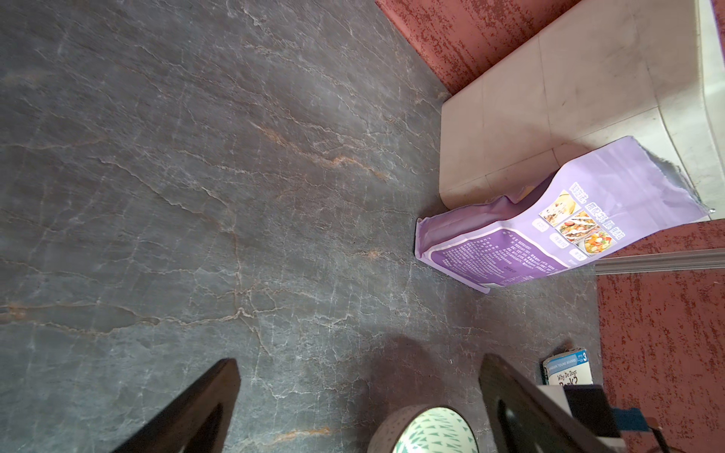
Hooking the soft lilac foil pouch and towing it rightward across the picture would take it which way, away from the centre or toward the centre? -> Away from the centre.
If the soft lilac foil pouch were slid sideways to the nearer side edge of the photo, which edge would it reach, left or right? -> Right.
